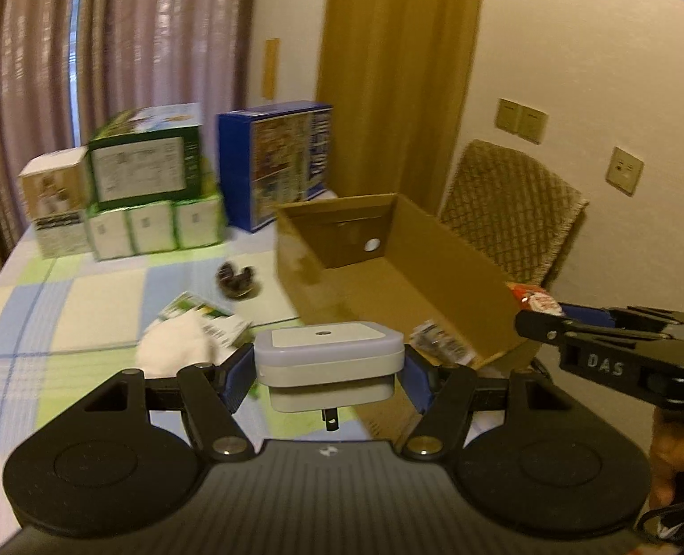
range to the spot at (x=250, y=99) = 1272 mm
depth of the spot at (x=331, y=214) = 504 mm
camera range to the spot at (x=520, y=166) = 756 mm
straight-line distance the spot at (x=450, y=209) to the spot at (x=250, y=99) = 972 mm
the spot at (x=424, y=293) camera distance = 540 mm
